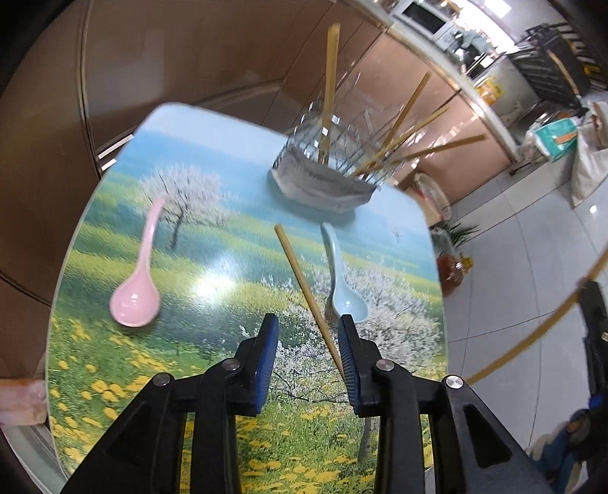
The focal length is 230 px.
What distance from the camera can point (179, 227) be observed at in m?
0.227

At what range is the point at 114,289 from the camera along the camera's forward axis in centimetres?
16.9

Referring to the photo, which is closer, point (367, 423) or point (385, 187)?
point (367, 423)

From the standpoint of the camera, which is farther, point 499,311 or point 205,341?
point 499,311

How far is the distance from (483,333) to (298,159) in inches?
32.65

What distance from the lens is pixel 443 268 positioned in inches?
34.50

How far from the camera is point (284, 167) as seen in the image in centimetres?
27.1

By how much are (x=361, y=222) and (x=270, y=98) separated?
0.517 meters

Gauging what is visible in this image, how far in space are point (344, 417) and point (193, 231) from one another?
27.7 centimetres

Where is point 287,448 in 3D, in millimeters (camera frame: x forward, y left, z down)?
(189, 23, 204)

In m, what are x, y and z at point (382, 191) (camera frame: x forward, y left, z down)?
(0.439, -0.146, -0.134)

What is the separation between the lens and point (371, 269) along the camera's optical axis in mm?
340

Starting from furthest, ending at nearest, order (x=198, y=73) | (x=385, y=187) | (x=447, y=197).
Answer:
(x=447, y=197), (x=385, y=187), (x=198, y=73)

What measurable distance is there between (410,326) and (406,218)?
224 mm

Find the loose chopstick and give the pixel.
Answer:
(306,292)

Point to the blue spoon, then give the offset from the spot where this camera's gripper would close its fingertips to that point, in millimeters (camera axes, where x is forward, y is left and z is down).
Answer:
(340, 277), offset (170, -41, -10)

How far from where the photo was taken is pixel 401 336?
32.0cm

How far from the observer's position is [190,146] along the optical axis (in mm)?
269

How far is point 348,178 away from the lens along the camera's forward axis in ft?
0.896
